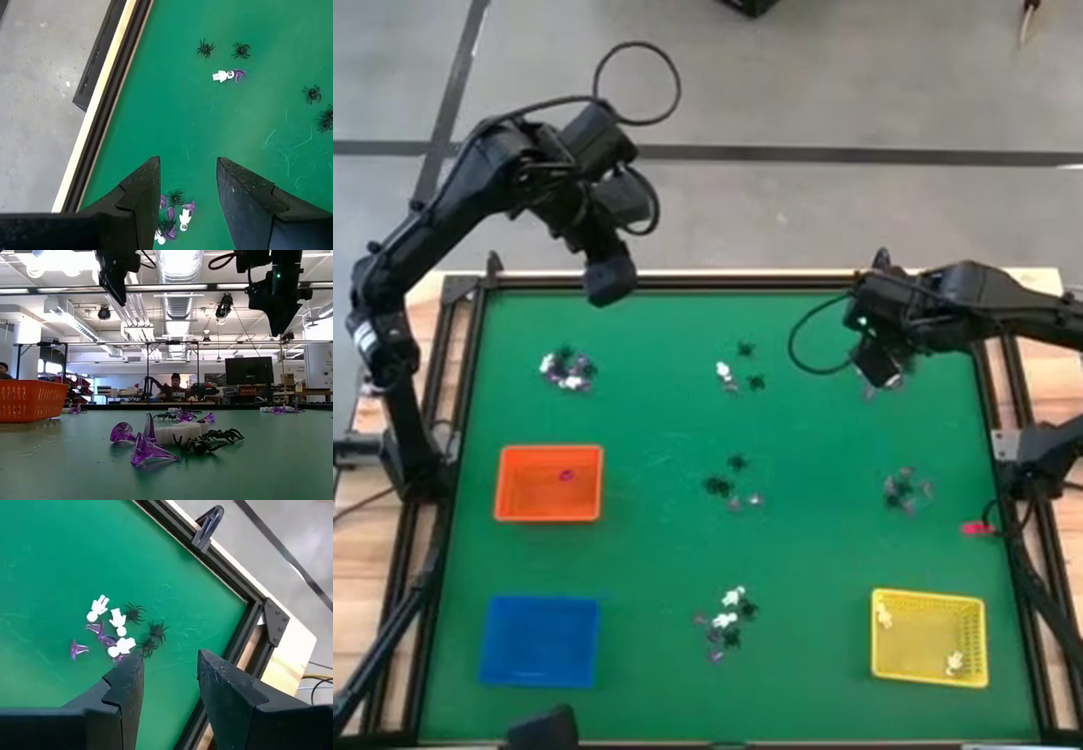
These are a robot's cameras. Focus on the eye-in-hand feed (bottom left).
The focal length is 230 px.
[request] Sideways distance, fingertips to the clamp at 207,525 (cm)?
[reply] 6.5 centimetres right
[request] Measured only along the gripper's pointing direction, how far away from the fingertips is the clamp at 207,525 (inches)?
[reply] About 9.8 inches
